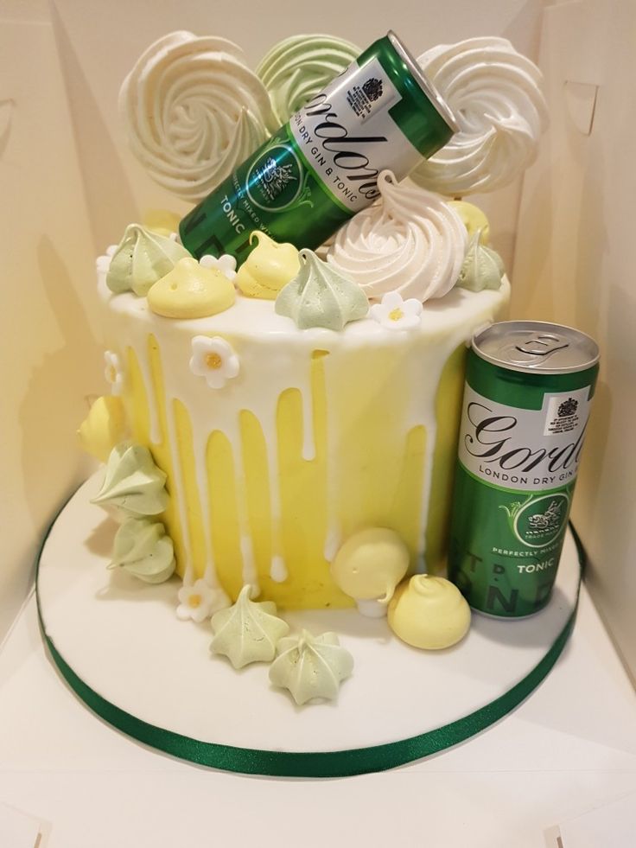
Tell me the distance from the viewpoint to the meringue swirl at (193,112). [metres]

Estimated at 0.476 m.

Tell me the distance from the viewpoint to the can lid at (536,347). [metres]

Estimated at 0.411 m.

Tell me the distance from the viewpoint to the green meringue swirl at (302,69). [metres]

Estimated at 0.480 m.

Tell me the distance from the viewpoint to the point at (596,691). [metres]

Estimated at 0.427 m.

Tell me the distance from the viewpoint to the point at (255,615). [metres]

Estimated at 0.434 m.

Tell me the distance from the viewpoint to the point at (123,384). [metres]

Estimated at 0.450 m.

